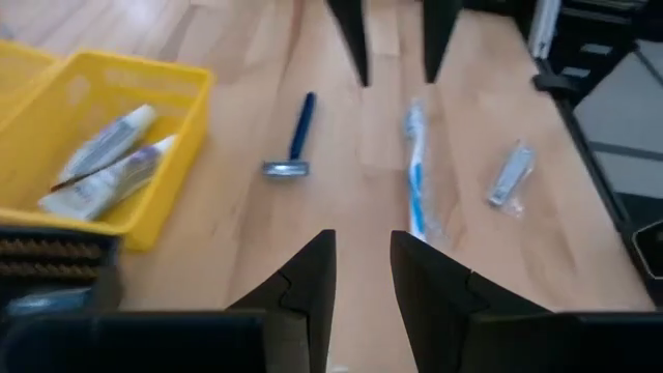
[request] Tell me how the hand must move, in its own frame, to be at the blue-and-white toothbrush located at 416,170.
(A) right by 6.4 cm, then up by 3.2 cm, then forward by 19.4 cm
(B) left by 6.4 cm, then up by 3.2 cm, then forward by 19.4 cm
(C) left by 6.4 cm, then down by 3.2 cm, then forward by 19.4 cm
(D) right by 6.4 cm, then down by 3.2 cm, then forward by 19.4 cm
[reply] (D) right by 6.4 cm, then down by 3.2 cm, then forward by 19.4 cm
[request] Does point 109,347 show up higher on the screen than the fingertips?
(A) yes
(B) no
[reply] (B) no
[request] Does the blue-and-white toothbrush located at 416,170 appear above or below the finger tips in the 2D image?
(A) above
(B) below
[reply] (A) above
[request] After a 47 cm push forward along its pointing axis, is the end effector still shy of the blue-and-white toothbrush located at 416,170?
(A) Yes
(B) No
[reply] (B) No
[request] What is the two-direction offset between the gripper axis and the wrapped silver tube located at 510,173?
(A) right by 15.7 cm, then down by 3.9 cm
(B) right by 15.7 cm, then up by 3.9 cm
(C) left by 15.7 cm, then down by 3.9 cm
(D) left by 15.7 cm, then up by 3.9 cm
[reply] (A) right by 15.7 cm, then down by 3.9 cm
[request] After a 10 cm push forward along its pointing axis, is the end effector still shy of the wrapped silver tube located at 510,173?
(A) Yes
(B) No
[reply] (A) Yes
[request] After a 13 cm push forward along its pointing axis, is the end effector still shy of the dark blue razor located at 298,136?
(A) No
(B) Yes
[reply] (B) Yes
